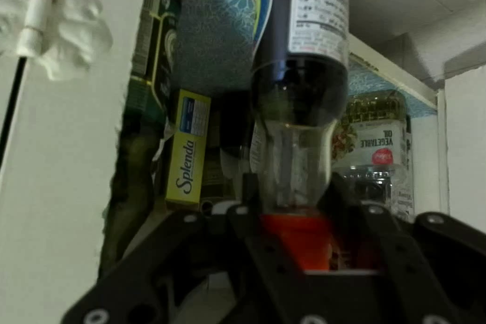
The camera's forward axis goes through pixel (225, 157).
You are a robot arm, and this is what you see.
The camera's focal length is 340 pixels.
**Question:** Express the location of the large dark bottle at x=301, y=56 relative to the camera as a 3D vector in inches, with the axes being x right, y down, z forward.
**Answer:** (1.2, -1.7, 5.7)

